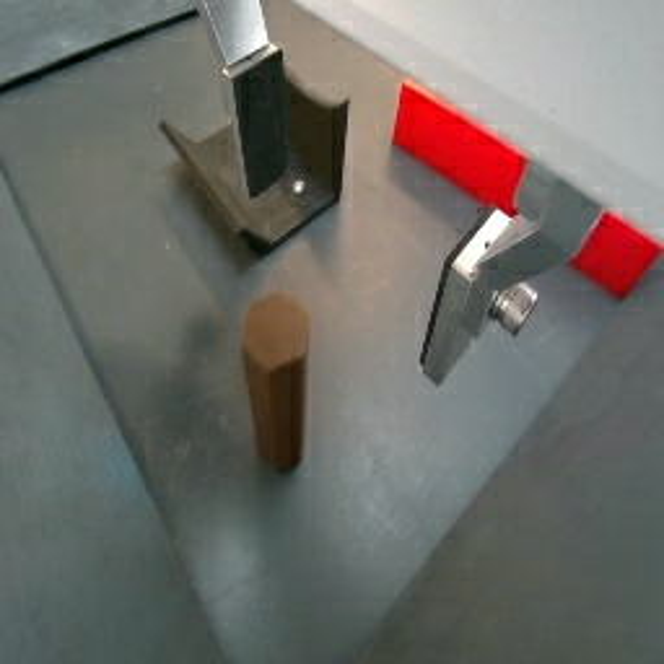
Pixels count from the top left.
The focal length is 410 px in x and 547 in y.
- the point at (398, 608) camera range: 22.5 cm
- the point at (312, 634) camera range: 22.2 cm
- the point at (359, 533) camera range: 24.5 cm
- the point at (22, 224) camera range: 31.6 cm
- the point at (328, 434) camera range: 27.1 cm
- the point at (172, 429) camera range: 26.7 cm
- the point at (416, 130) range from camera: 38.0 cm
